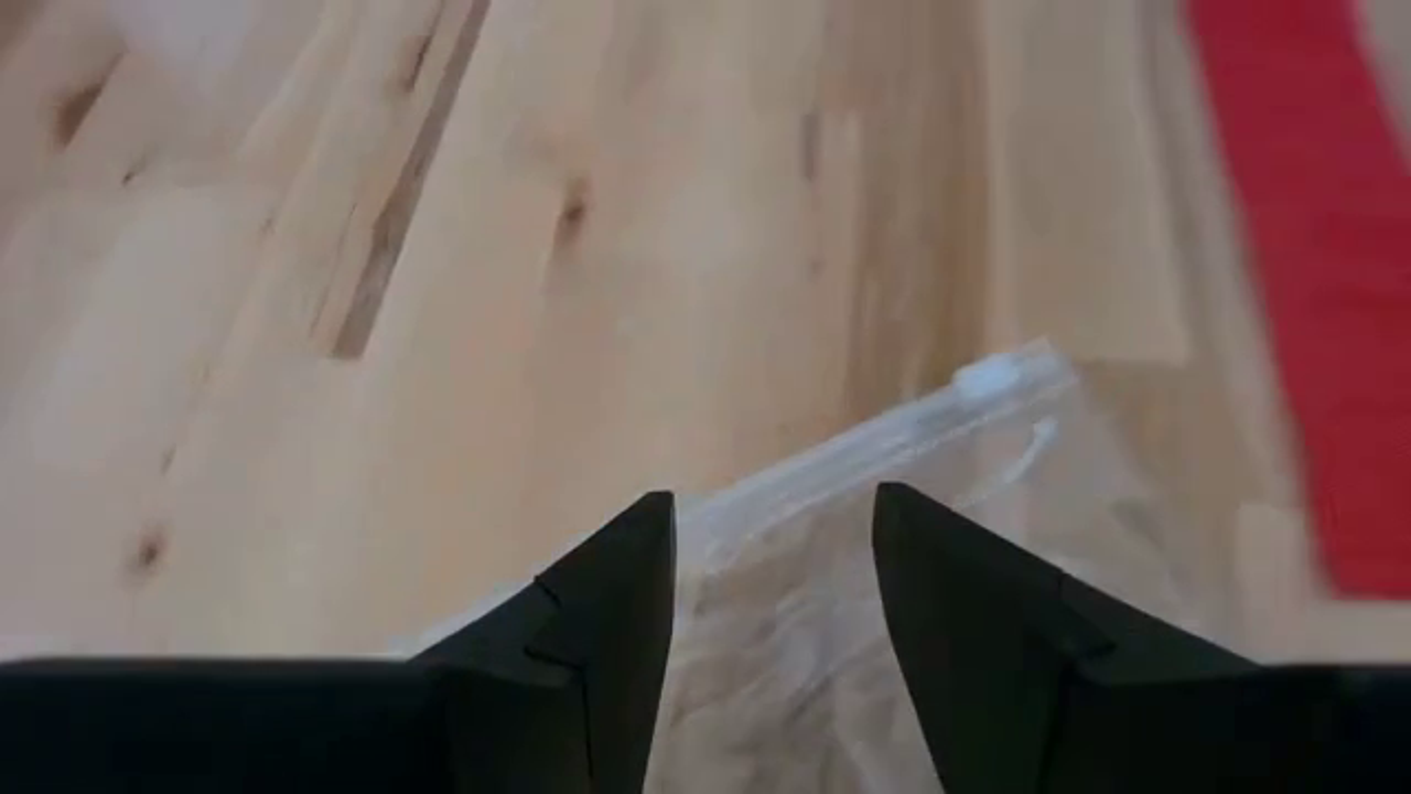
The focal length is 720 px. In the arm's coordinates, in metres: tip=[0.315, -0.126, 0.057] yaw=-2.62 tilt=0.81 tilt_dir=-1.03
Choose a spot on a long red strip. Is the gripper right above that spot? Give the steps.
Long red strip: at (1319, 175)
Where the gripper would land: (761, 609)
Gap right in the picture: about 0.165 m
Gap up in the picture: about 0.120 m
Picture right, in the arm's axes = (cos(yaw), sin(yaw)) = (cos(-2.62), sin(-2.62)) = (-0.867, -0.498)
Picture up, in the arm's axes = (-sin(yaw), cos(yaw)) = (0.498, -0.867)
Move = gap right * picture right + gap up * picture up = 0.165 * (-0.867, -0.498) + 0.120 * (0.498, -0.867) = (-0.083, -0.186) m
New position = tip + move = (0.315, -0.126) + (-0.083, -0.186) = (0.232, -0.312) m
Length of the move = sqrt((-0.083)^2 + (-0.186)^2) = 0.204 m
Lined up (within 0.02 m)? 0.204 >= 0.02, so no
